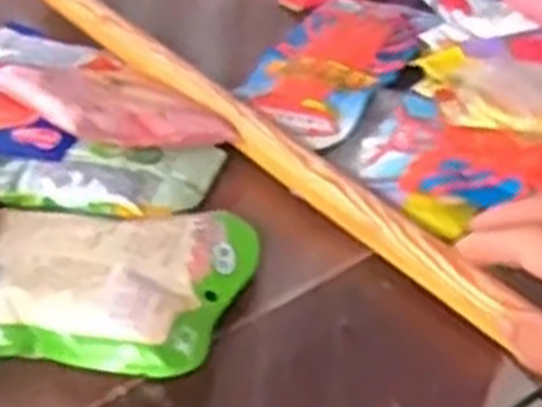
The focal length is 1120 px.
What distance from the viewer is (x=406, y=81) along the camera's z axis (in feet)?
2.436

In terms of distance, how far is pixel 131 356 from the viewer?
0.524 m

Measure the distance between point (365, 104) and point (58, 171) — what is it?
0.200 meters

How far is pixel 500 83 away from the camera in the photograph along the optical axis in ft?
2.278

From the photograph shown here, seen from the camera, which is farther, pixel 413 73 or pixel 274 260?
pixel 413 73

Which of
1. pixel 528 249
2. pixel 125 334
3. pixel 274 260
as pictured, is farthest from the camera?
pixel 274 260

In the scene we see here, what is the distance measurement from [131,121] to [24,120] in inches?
3.30

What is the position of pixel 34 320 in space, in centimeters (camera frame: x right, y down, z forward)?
(-11.3, 5.6, 53.6)

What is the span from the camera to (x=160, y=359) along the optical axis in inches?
20.46

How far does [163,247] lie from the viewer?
578 mm

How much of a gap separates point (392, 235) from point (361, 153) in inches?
3.66

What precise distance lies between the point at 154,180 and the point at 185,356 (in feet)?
0.506

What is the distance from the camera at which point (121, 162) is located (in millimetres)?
651

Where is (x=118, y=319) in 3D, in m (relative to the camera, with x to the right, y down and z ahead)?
(-0.072, 0.055, 0.531)

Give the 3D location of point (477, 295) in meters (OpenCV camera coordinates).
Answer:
(0.102, 0.045, 0.553)

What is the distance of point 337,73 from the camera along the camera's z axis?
735 millimetres

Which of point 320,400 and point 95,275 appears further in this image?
point 320,400

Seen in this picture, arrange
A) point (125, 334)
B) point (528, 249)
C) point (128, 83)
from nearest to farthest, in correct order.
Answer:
1. point (528, 249)
2. point (125, 334)
3. point (128, 83)

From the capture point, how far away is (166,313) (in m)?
0.545

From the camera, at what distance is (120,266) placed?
1.832ft

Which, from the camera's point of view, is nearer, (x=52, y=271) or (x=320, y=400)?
(x=52, y=271)

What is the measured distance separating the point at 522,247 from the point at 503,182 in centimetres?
18.6

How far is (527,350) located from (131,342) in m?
0.181
